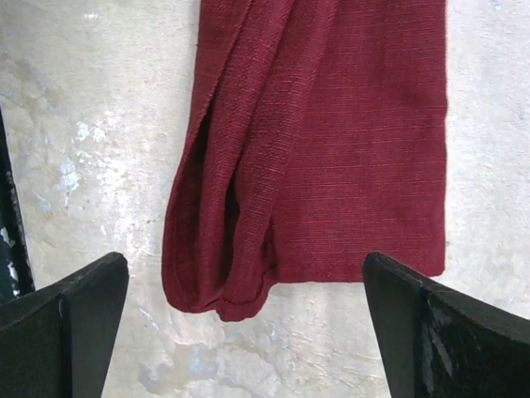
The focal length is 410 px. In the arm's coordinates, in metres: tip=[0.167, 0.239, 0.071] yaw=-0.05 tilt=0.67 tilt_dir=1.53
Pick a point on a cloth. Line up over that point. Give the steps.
Cloth: at (310, 183)
Where the gripper would land: (245, 249)
Error right in the image ≈ 0.030 m
Error up in the image ≈ 0.021 m
Image right, in the arm's axes = (cos(yaw), sin(yaw)) = (cos(-0.05), sin(-0.05)) = (0.999, -0.050)
Image up, in the arm's axes = (-sin(yaw), cos(yaw)) = (0.050, 0.999)
Move = error right × image right + error up × image up = 0.030 × (0.999, -0.050) + 0.021 × (0.050, 0.999) = (0.031, 0.019) m
Target = tip + move = (0.167, 0.239) + (0.031, 0.019) = (0.198, 0.258) m
Distance to move = √(0.031² + 0.019²) = 0.036 m
Lined up before moving (within 0.02 m)? 0.036 ≥ 0.02, so no
